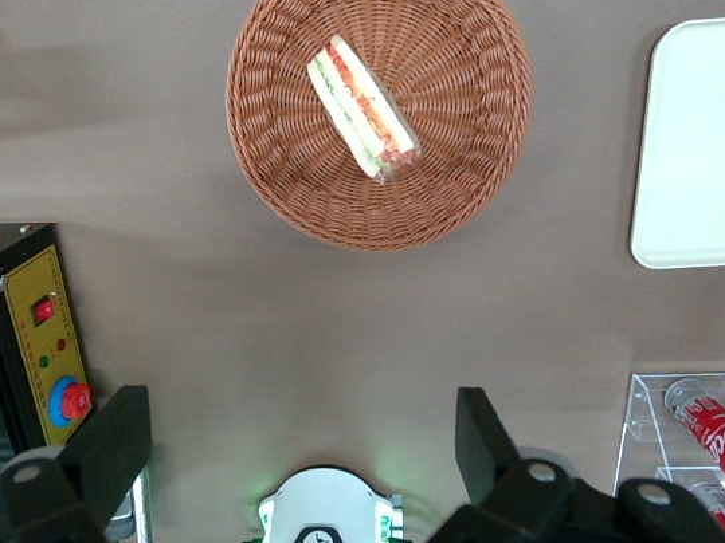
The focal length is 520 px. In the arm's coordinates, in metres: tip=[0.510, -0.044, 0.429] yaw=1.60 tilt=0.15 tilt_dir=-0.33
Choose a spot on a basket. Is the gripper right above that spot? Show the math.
Basket: at (463, 174)
Spot straight below the gripper: (352, 160)
Gap right in the image ≈ 0.118 m
Gap up in the image ≈ -0.013 m
Image right, in the arm's axes = (cos(yaw), sin(yaw)) = (cos(1.60), sin(1.60)) = (-0.029, 1.000)
Image up, in the arm's axes = (-sin(yaw), cos(yaw)) = (-1.000, -0.029)
Move = gap right × image right + gap up × image up = 0.118 × (-0.029, 1.000) + (-0.013) × (-1.000, -0.029) = (0.010, 0.118) m
Target = tip + move = (0.510, -0.044) + (0.010, 0.118) = (0.520, 0.074) m
Distance to move = √(0.010² + 0.118²) = 0.118 m
Lined up (within 0.02 m)? 0.118 ≥ 0.02, so no
